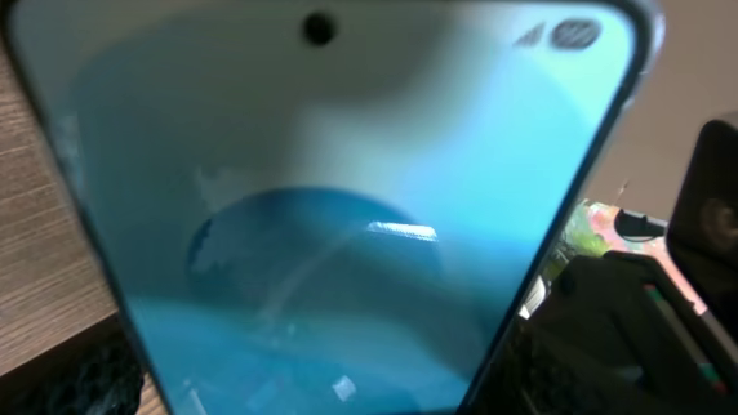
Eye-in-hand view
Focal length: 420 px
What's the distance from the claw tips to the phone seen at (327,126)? about 60 mm
